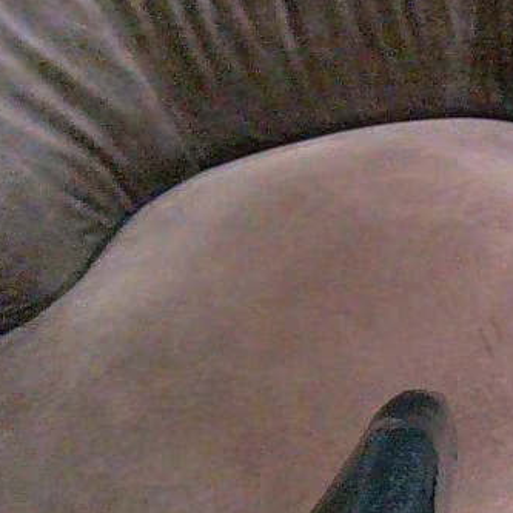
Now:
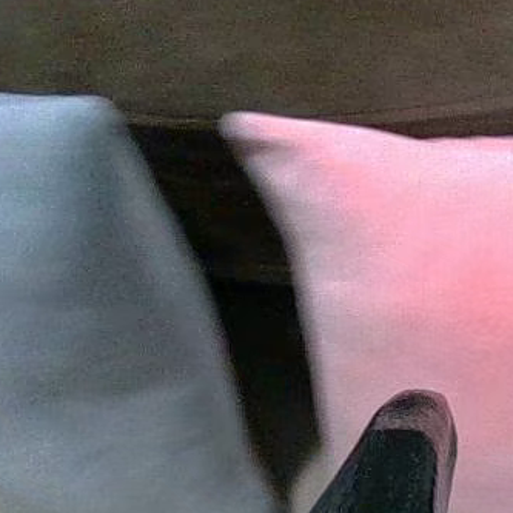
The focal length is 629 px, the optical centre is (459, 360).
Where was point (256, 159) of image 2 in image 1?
out of view
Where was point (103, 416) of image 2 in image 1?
out of view
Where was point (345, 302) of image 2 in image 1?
out of view
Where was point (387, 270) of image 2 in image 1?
out of view
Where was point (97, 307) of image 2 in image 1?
out of view
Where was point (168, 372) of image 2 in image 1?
out of view
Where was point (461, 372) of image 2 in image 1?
out of view
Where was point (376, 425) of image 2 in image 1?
on the gripper
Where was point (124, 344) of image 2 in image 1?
out of view
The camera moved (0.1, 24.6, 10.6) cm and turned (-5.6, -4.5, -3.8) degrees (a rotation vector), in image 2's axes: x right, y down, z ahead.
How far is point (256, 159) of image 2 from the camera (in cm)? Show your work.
In image 1: out of view, so can't triangulate
Estimated depth ~ 30.5 cm
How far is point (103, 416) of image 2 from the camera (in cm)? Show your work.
In image 1: out of view, so can't triangulate
Estimated depth ~ 39.4 cm
